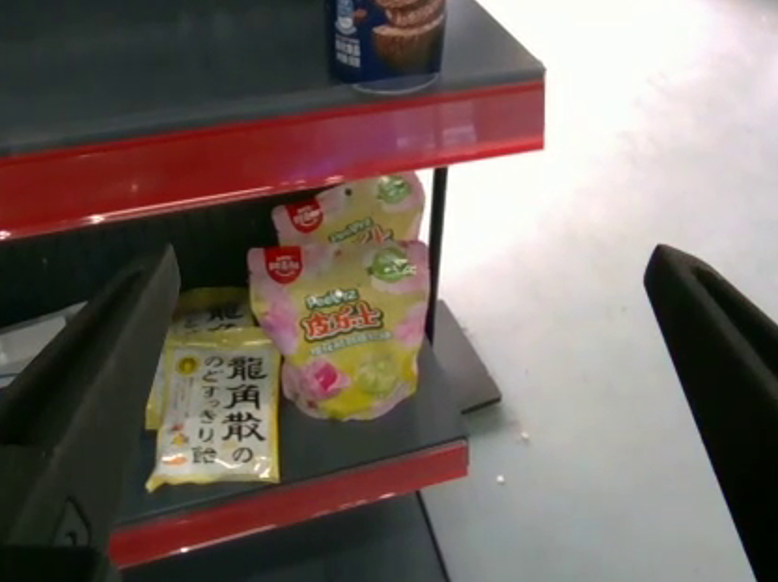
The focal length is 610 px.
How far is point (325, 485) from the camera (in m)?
0.641
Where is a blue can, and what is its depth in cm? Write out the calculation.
Pixel: (383, 17)
Edges: (329, 21), (444, 21)
Size in pixels = 444 − 329 = 115 px
True size ≈ 6.1 cm
Distance from the camera = focal length × true size / size in pixels = 610 × 6.1 / 115 = 32.4 cm
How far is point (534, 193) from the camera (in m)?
1.729
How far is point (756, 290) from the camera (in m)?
1.527
